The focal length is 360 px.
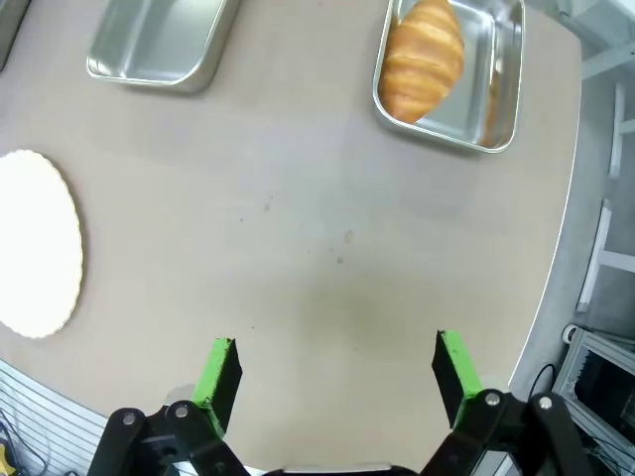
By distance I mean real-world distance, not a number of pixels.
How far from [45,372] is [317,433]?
354 mm

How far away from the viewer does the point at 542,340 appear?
124.4 centimetres

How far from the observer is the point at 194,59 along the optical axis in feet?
1.00

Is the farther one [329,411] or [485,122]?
[329,411]

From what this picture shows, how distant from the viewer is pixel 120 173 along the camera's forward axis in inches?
12.50

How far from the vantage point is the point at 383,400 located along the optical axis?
1.123 ft

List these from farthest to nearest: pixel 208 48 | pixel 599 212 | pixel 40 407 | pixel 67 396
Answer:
pixel 599 212 → pixel 40 407 → pixel 67 396 → pixel 208 48

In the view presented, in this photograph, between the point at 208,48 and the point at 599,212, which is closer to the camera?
the point at 208,48

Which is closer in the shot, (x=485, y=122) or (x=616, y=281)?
(x=485, y=122)

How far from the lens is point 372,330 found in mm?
333

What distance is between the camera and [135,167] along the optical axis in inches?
12.47

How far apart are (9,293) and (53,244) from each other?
115 mm

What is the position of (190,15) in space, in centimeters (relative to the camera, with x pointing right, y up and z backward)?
(-13.0, 23.6, -29.9)

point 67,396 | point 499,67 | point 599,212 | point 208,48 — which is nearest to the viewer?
point 208,48

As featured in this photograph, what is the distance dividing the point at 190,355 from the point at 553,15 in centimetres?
177.1

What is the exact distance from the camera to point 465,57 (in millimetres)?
302

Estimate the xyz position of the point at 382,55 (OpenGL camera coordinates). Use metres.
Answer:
(0.051, 0.151, -0.254)

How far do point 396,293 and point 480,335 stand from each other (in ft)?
0.34

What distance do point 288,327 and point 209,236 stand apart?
11.3 cm

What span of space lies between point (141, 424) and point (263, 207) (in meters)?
0.25

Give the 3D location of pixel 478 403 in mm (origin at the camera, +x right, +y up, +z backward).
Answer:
(46, -45, -89)

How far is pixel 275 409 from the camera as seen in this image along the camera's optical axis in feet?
1.13

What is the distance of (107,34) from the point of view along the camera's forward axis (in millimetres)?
263
